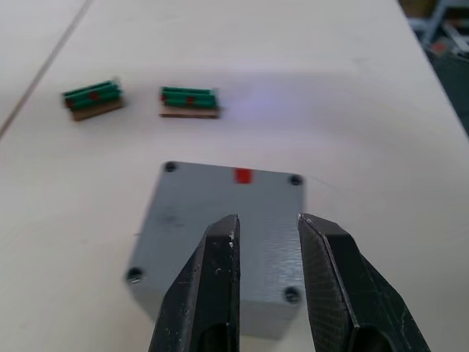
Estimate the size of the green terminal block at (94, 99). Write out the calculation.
True size: about 4.5 cm
Opposite edges: (67, 107), (121, 93)
Size in pixels = sqrt((121 - 67)^2 + (107 - 93)^2) = 56 px
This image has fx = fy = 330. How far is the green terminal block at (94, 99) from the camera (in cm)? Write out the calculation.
Distance = focal length * true size / size in pixels = 330 * 4.5 / 56 = 26.5 cm
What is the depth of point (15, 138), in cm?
26.1
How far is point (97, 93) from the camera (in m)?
0.266
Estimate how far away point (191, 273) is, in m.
0.071
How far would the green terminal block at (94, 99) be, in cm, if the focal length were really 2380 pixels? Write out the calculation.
Distance = focal length * true size / size in pixels = 2380 * 4.5 / 56 = 191.2 cm
